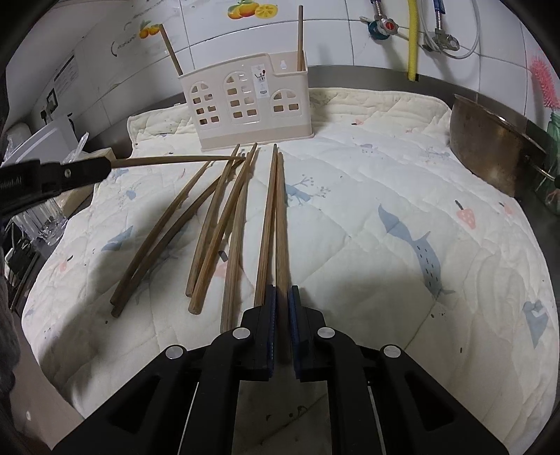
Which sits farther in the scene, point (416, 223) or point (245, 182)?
point (245, 182)

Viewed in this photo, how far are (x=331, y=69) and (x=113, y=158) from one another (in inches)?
22.71

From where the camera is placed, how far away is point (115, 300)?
0.135 m

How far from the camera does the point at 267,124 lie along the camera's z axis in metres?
0.288

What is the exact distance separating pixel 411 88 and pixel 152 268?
1.670 feet

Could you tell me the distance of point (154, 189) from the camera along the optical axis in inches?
10.51

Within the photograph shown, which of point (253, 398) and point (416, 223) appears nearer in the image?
point (253, 398)

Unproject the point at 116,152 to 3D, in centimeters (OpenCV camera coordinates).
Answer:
(-48.4, -25.3, 46.5)

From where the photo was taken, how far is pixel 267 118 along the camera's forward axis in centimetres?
28.1

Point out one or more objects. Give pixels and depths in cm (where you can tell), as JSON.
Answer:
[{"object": "quilt", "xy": [403, 182], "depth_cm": 19.2}, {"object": "loose chopsticks", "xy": [224, 224], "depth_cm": 17.6}, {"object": "metal pot", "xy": [490, 147]}]

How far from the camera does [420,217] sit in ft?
0.507

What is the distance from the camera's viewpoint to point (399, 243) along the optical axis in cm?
14.0

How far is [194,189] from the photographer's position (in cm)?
24.0

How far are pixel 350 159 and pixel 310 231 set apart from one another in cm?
13.2

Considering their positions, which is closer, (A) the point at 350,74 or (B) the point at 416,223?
(B) the point at 416,223

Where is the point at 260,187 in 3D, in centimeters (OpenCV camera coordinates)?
(-1.9, -5.2, 21.7)

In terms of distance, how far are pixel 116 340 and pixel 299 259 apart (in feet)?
0.497

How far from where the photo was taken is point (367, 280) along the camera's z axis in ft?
0.409
